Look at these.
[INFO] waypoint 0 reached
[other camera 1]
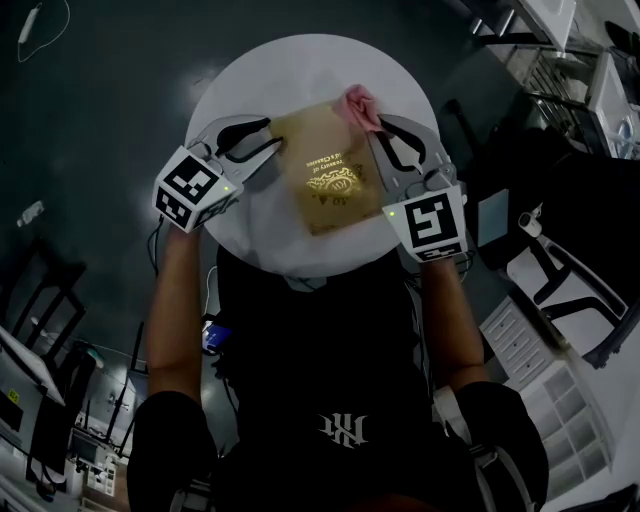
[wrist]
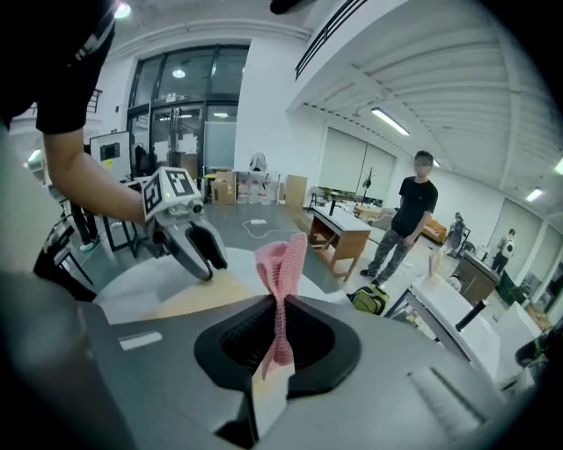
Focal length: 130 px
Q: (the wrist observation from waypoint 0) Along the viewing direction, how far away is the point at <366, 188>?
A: 417 centimetres.
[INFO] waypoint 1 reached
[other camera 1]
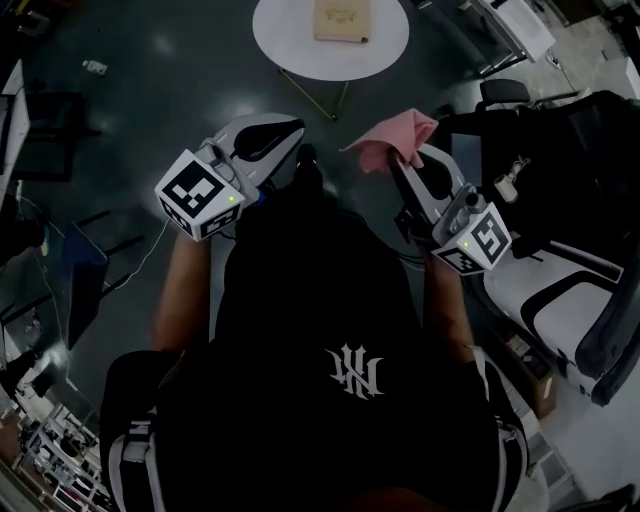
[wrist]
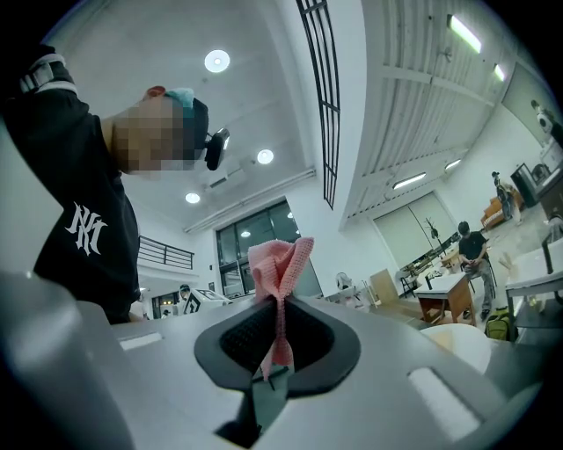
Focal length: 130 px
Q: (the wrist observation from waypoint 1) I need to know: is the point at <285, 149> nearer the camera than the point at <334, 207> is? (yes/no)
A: No.
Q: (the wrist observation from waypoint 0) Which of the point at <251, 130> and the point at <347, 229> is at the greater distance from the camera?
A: The point at <251, 130>.
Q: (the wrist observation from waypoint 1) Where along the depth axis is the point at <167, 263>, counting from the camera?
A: 396 centimetres.
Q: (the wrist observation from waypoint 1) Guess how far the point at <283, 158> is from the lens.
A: 505 centimetres.
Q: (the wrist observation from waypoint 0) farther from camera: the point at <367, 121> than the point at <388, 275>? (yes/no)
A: Yes.
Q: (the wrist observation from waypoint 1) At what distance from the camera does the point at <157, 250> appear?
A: 376 centimetres.
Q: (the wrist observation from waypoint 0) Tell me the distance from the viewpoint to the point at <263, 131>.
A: 296 centimetres.
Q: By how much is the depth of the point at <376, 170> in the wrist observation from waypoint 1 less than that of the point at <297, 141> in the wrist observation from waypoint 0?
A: 94 centimetres.
